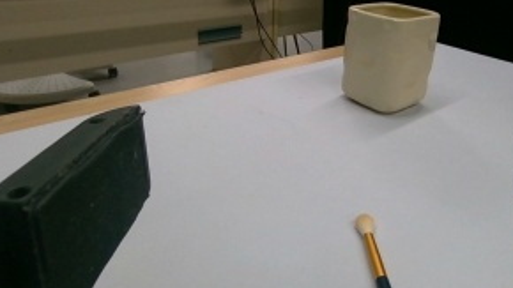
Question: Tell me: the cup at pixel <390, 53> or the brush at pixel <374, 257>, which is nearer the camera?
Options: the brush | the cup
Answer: the brush

